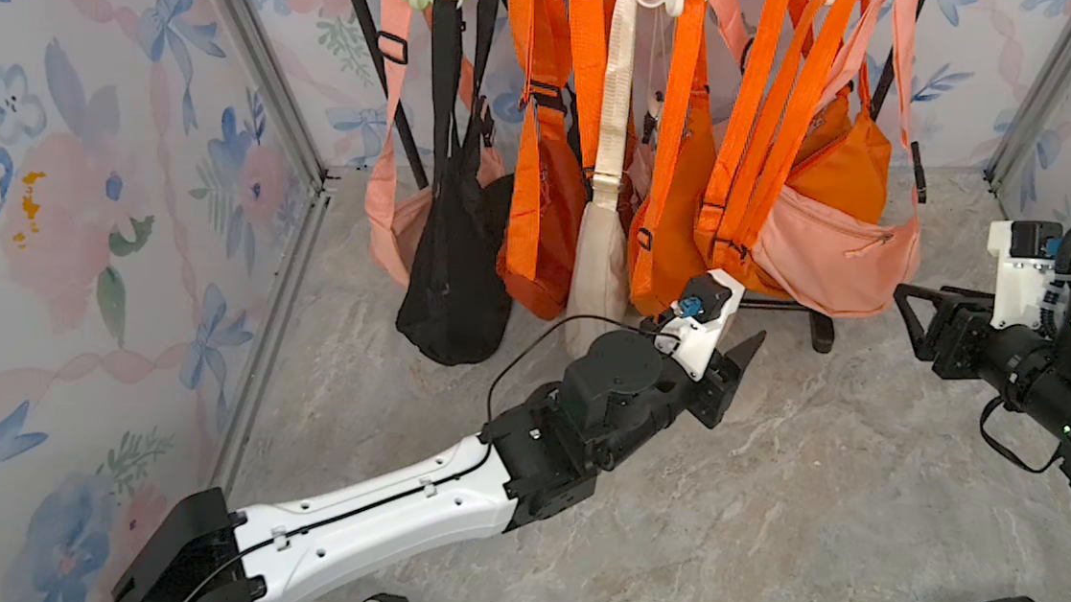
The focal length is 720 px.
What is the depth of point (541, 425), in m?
0.58
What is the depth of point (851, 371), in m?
1.00
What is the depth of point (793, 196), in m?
0.95
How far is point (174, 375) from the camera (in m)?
0.89
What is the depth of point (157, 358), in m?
0.84
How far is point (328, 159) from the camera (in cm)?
125.7
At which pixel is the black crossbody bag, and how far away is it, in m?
(454, 288), 0.843 m
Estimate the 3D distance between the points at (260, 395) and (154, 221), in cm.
28.6
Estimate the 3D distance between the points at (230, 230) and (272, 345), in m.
0.18
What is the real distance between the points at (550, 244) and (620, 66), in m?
0.33
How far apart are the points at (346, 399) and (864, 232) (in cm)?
74.0
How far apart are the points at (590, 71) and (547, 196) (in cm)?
25.3
